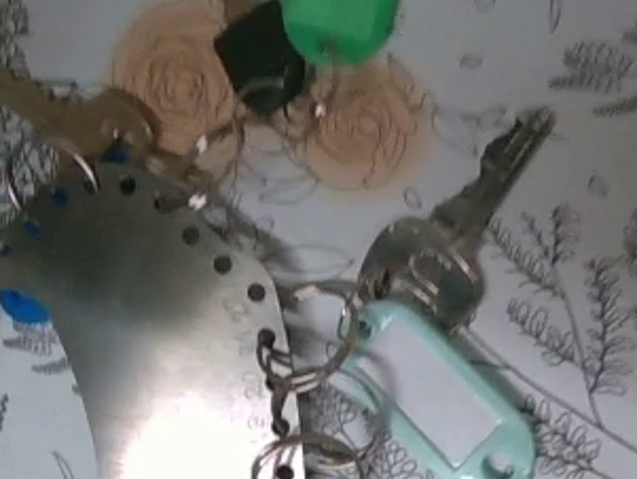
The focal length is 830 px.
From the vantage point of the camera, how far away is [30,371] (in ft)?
0.687

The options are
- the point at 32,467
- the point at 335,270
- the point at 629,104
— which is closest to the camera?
the point at 629,104

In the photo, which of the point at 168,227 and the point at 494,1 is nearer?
the point at 494,1

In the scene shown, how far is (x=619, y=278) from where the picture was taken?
154mm

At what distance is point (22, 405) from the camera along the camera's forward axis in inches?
8.27

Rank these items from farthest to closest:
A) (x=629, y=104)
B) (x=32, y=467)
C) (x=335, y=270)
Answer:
(x=32, y=467) > (x=335, y=270) > (x=629, y=104)

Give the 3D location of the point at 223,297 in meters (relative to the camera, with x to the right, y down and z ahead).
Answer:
(-0.020, 0.013, 0.184)

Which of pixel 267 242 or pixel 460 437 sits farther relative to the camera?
pixel 267 242

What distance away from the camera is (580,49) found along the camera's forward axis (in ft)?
0.521

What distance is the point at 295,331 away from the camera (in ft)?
0.595

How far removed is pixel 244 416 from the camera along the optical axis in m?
0.182

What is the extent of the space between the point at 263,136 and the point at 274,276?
0.030 metres

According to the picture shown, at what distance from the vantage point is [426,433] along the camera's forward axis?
0.549 ft

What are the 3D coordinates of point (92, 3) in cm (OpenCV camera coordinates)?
(-5.1, -5.4, 20.5)

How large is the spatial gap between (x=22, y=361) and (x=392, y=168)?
0.341 ft

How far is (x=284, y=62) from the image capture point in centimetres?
17.8

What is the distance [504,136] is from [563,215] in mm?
20

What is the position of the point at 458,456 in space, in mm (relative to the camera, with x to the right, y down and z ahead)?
(28, 44, 165)

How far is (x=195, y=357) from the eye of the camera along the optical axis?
0.186m

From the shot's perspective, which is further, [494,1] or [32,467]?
[32,467]

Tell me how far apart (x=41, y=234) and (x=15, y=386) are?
0.041m

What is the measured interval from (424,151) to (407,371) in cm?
4.6
